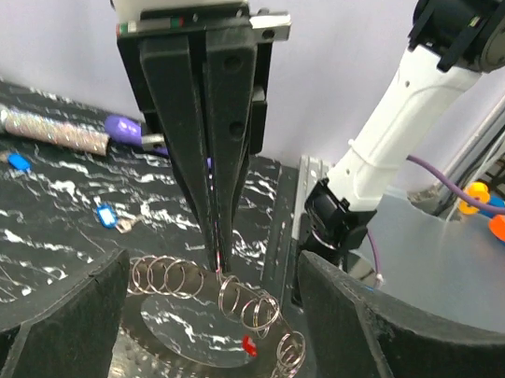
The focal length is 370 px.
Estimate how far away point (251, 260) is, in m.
0.568
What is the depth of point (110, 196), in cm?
60.7
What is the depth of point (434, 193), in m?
0.760
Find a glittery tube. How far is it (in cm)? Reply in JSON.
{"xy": [35, 127], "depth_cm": 65.1}
